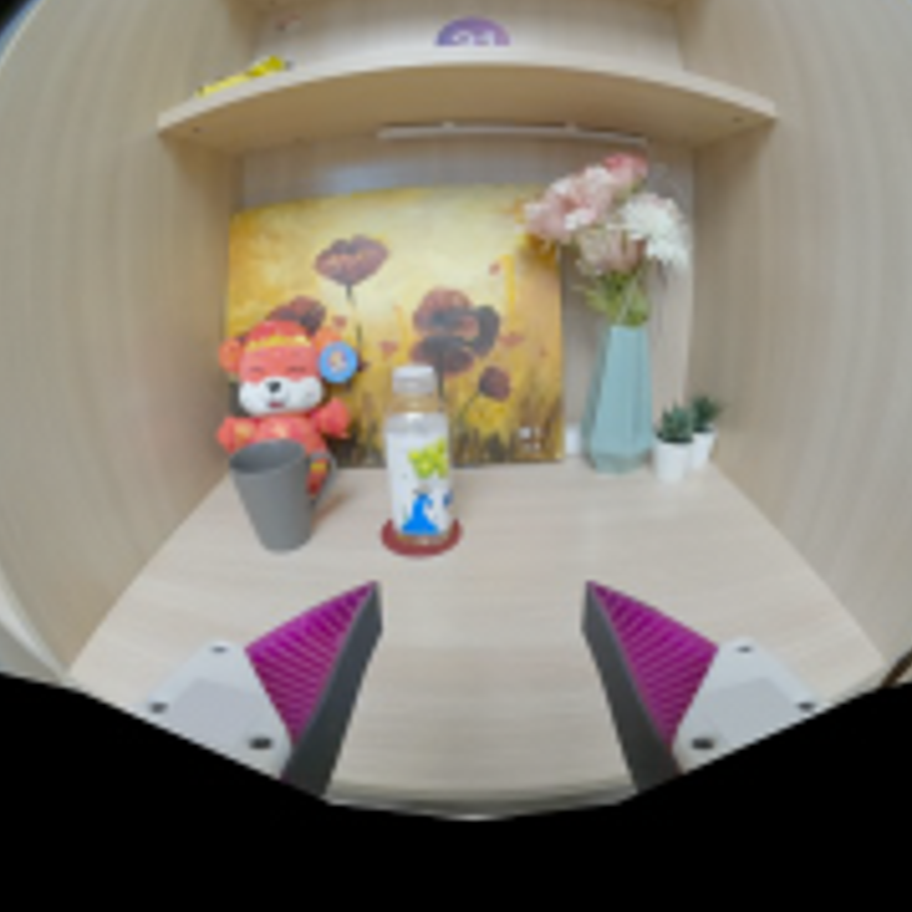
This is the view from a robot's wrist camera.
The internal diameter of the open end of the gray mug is 81 millimeters.
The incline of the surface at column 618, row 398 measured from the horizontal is 82°.
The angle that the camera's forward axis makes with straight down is 66°.
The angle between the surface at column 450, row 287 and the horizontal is 78°.
